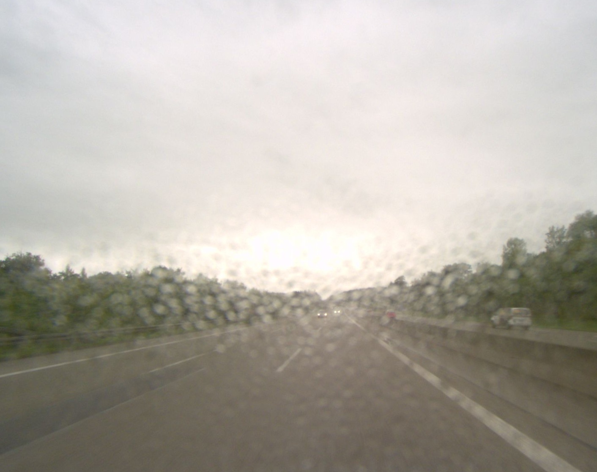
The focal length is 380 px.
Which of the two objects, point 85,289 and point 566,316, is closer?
point 85,289

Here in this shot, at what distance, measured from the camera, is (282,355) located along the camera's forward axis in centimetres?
1394

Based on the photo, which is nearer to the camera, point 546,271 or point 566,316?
point 566,316

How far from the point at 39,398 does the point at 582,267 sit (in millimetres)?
60696

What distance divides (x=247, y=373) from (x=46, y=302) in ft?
82.9

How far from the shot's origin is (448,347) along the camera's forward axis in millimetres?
13366

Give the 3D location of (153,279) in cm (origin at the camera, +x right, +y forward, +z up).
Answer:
(-1419, 3962, -464)

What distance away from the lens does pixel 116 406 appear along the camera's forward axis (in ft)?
22.9

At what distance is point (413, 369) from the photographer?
9.46 metres

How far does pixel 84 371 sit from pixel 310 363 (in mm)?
6777

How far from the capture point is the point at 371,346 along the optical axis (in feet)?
50.8

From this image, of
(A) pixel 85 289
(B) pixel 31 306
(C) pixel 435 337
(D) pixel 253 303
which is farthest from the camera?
(D) pixel 253 303

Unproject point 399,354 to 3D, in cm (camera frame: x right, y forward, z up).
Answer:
(354, 1258, -410)

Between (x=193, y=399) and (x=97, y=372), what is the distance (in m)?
5.73

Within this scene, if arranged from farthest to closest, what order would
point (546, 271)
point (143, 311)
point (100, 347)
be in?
point (546, 271) > point (143, 311) > point (100, 347)

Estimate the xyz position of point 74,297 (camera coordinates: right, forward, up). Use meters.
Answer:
(-15.49, 28.08, -4.53)

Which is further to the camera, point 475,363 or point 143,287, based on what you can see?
point 143,287

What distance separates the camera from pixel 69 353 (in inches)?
686

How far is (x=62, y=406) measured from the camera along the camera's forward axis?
7.16 meters

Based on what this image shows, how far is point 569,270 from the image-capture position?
47.8 m

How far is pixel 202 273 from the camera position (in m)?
52.7

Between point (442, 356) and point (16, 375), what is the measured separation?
12.9m

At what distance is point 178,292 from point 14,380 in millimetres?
34168
